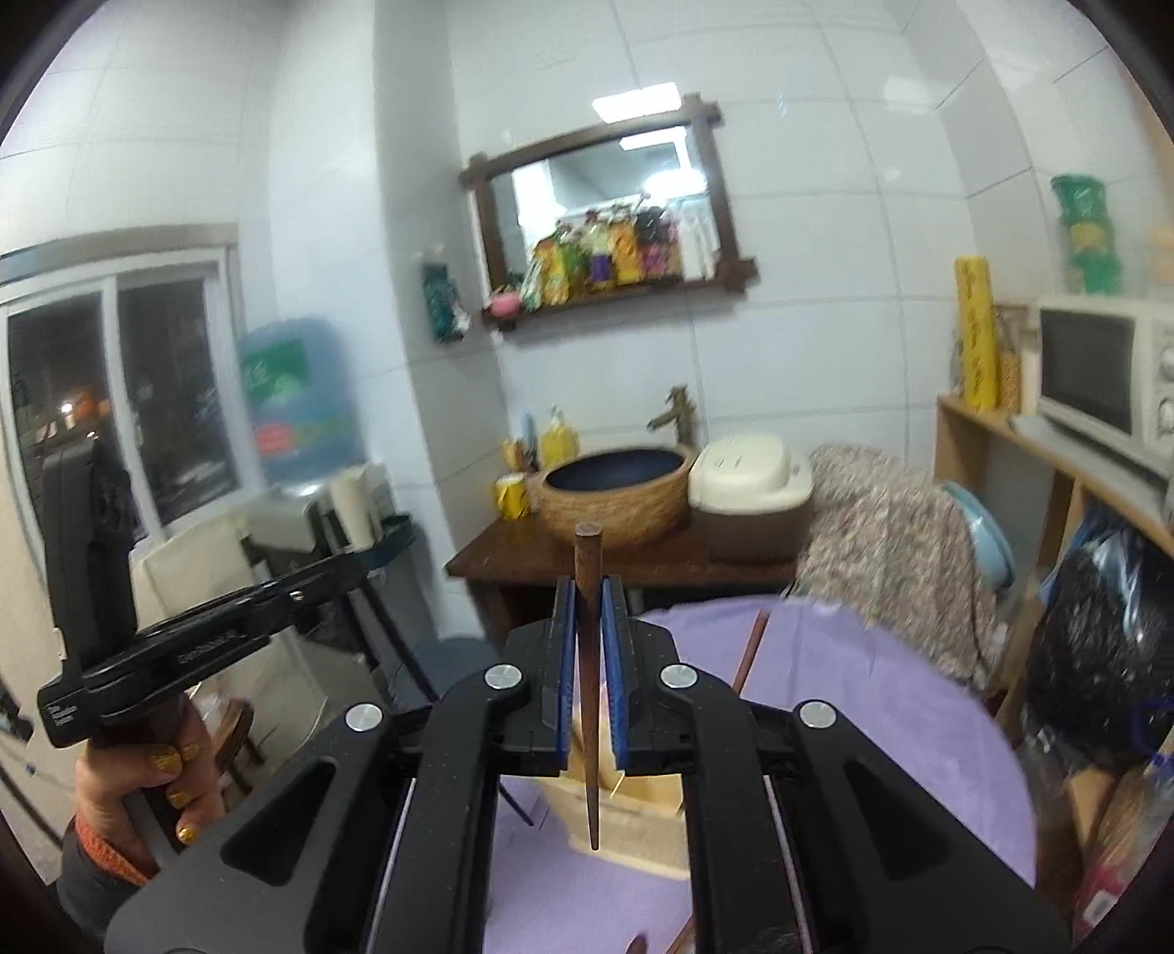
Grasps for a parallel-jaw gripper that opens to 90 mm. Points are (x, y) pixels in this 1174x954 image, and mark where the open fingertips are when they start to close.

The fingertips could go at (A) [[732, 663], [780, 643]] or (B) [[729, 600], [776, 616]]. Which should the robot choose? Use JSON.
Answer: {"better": "A", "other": "misses"}

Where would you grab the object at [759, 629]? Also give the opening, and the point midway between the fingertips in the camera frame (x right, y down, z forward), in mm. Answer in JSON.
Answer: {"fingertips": [[737, 643], [769, 664]], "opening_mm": 32, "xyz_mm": [114, 123, 278]}

